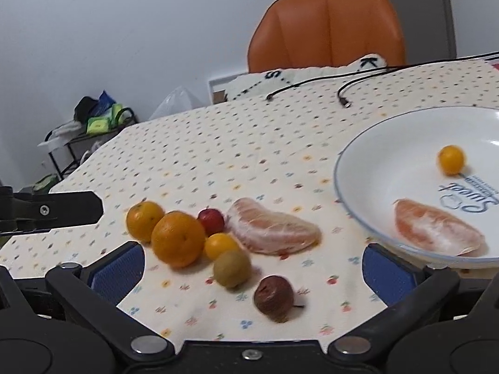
<question>If the small round orange fruit at (178, 237)'s image x-coordinate (increasing rightward) were mistakenly reported using the peeled segment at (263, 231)'s, would the value be too small or too large?</question>
<answer>too large</answer>
<question>Scanning the image column by column from right to left, which do you reach first, the peeled segment or the small round orange fruit at (178, 237)?</question>
<answer>the peeled segment</answer>
